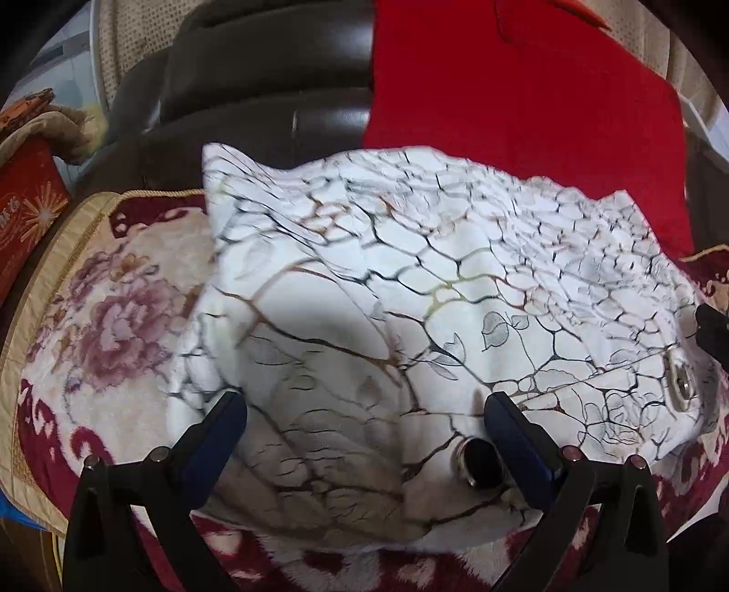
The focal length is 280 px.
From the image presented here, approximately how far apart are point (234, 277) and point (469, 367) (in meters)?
0.122

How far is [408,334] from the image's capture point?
5.65 inches

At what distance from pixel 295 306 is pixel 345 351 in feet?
0.094

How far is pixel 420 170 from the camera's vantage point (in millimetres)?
234

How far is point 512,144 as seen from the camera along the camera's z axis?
0.353 m

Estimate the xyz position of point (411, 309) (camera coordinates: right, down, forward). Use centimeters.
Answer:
(2.6, -0.2, 15.3)

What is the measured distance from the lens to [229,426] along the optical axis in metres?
0.090

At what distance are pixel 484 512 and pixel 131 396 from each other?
0.227m

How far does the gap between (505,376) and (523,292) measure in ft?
0.213

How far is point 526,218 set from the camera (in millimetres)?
228

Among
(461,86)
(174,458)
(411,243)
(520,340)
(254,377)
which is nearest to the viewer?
(174,458)

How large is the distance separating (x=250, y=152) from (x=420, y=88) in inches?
11.24

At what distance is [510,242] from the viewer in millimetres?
191

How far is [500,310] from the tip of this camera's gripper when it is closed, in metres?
0.091

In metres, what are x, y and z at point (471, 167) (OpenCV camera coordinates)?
(0.108, -0.146, 0.239)

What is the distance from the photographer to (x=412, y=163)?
0.235 m

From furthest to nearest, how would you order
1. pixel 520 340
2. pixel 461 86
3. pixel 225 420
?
pixel 461 86, pixel 520 340, pixel 225 420

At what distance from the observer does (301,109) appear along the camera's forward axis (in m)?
0.342

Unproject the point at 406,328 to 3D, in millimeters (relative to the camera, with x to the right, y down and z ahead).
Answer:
(23, 8, 146)

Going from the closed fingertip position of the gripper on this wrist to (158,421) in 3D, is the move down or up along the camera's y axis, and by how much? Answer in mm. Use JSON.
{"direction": "down", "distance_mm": 35}

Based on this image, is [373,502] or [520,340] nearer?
[373,502]

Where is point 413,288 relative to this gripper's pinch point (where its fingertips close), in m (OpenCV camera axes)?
(0.030, -0.049, 0.031)

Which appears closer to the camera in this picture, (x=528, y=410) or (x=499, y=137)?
(x=528, y=410)

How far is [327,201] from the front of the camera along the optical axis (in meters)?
0.188

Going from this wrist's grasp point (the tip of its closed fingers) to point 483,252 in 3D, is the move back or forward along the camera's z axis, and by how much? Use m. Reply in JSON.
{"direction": "forward", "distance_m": 0.048}

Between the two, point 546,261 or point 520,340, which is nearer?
point 520,340

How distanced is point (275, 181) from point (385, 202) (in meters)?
0.088
